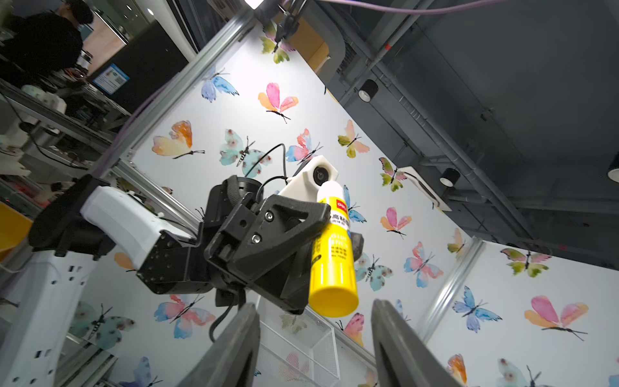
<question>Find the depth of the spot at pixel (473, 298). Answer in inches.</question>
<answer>28.0</answer>
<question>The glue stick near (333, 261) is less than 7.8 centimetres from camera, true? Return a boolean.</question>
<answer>false</answer>
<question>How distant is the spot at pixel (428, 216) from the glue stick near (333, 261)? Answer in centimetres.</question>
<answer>80.9</answer>
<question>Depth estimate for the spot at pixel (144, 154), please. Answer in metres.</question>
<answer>0.555</answer>
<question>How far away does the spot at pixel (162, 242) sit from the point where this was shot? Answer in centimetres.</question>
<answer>26.3</answer>
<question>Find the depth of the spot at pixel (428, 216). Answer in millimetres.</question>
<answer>800</answer>
